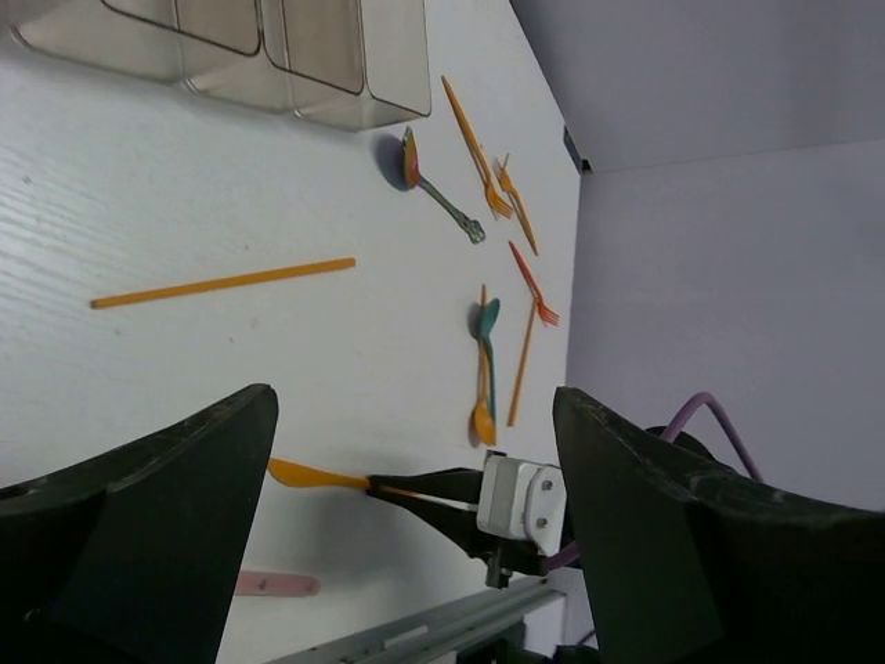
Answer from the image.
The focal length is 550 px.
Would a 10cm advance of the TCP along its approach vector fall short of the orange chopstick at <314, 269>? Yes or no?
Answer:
yes
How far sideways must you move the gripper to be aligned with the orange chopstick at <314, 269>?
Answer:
The left/right displacement of the orange chopstick at <314, 269> relative to the tool tip is 7.6cm left.
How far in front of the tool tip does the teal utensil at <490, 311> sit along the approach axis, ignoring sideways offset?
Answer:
The approach-axis offset between the TCP and the teal utensil at <490, 311> is 31.2cm.
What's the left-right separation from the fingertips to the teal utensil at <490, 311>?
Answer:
The lateral move that lines the hand up with the teal utensil at <490, 311> is 6.6cm right.
